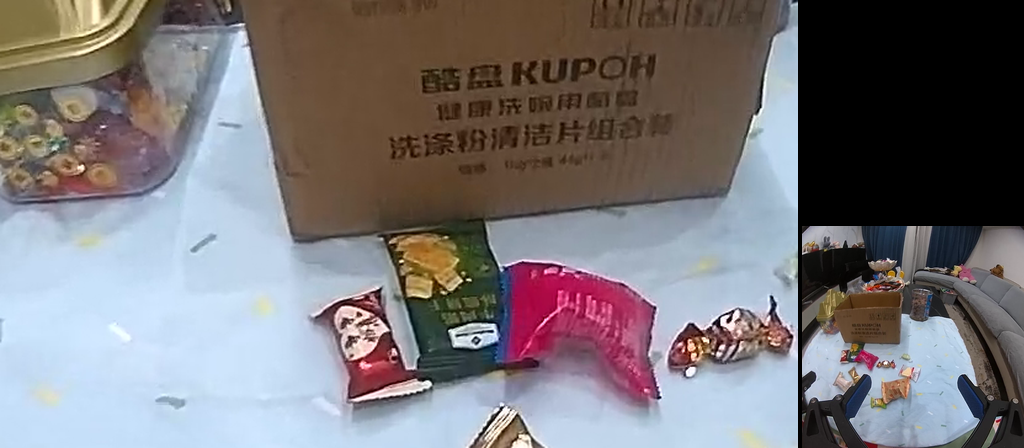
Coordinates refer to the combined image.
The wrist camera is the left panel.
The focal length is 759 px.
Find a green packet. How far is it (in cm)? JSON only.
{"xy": [448, 296], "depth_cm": 33.0}
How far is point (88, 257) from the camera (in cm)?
38.1
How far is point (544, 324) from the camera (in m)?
0.29
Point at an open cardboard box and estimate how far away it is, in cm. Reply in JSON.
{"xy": [516, 61], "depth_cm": 30.5}
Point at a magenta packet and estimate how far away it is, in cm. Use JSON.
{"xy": [584, 324], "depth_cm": 29.5}
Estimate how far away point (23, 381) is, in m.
0.33
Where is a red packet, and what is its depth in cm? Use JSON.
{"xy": [365, 346], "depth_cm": 31.0}
